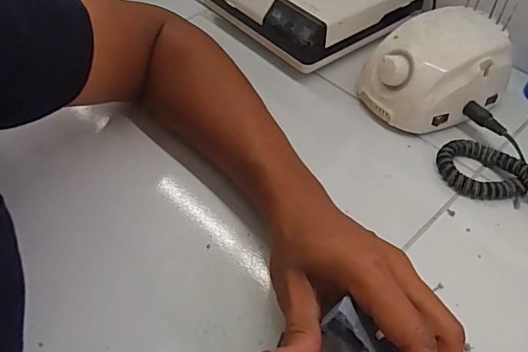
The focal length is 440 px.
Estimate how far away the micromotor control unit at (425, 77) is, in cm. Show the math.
Edge pixels: (360, 72), (511, 72)
True size ≈ 15.8 cm
Apparent size = 511 − 360 = 151 px
Distance = focal length × true size / apparent size = 440 × 15.8 / 151 = 46.0 cm
